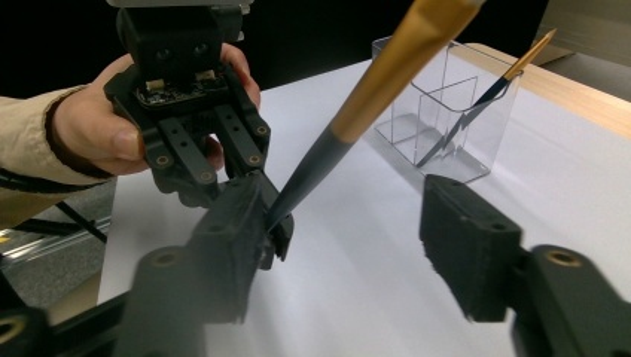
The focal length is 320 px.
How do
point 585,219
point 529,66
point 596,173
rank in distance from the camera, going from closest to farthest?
point 585,219, point 596,173, point 529,66

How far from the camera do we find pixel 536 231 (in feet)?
0.812

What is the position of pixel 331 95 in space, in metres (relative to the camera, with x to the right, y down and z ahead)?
(0.022, -0.113, 0.447)

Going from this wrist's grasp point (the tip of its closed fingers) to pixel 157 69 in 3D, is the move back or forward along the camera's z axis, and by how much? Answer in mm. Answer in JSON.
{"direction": "forward", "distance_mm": 50}

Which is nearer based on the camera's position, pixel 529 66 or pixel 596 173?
pixel 596 173

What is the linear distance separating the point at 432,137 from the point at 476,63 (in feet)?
0.243

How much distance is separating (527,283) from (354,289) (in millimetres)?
180

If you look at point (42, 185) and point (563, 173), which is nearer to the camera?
point (42, 185)

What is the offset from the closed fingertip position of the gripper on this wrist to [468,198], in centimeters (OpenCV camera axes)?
(3.0, -0.1, -3.1)

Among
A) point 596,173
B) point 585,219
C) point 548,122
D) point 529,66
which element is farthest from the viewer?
point 529,66

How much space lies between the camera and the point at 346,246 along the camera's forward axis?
263 mm

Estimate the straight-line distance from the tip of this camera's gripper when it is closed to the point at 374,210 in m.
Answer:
0.181

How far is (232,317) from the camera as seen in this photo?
7.6 centimetres

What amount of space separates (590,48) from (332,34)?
1.112m

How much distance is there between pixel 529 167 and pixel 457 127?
0.346 ft

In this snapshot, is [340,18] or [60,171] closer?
[60,171]

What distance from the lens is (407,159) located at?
32.5cm

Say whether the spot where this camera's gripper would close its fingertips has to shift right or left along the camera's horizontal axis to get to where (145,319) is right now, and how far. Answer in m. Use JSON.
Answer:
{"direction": "left", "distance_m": 0.036}

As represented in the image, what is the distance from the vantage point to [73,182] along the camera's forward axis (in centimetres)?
22.7

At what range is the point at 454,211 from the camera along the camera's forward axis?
3.11 inches

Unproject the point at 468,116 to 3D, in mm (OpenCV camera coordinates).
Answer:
(114, -46, 241)

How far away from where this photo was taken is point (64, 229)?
1373 mm

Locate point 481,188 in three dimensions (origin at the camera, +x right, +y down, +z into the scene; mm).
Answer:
(148, 9, 287)

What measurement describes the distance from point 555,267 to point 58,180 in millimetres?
282

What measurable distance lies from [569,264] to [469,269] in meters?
0.019

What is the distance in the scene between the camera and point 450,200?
83 mm

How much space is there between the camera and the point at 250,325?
22.6 cm
